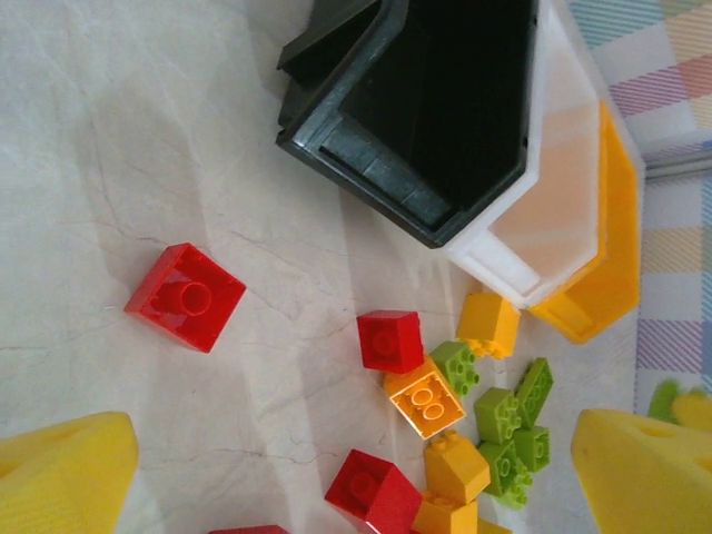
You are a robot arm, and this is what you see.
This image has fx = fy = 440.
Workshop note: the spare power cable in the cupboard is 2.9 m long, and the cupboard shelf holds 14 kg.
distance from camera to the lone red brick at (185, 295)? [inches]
6.7 inches
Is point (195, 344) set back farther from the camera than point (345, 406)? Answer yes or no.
no
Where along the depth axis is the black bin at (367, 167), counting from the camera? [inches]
8.3 inches
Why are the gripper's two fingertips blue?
They aren't blue; they're yellow.
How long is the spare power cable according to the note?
2.9 m
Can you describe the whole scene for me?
Red, orange-yellow and green toy bricks are scattered on a pale, marbled surface, next to a row of black, white and yellow-orange plastic bins. Two yellow gripper fingertips show at the lower left and right, and a colourful checked fabric runs along the right side.
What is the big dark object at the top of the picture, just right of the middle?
A black plastic bin.
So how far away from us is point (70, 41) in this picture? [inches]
6.3 inches
